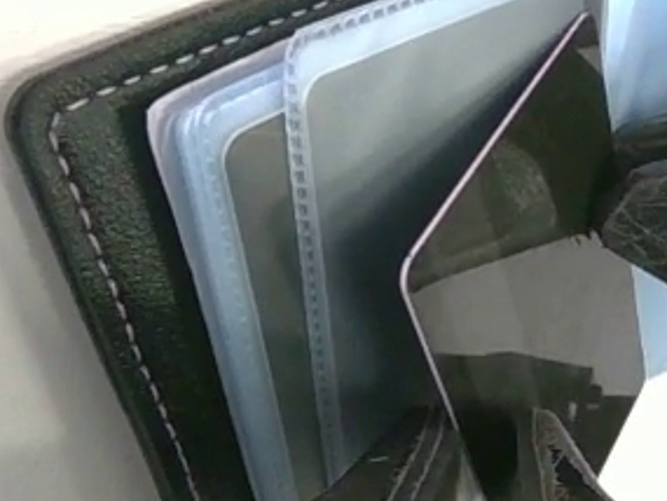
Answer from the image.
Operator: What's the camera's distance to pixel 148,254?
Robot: 11.6 cm
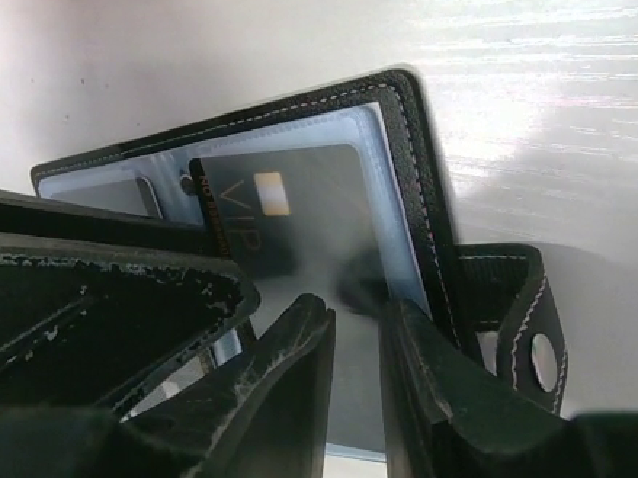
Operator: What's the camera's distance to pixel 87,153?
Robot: 21.7 cm
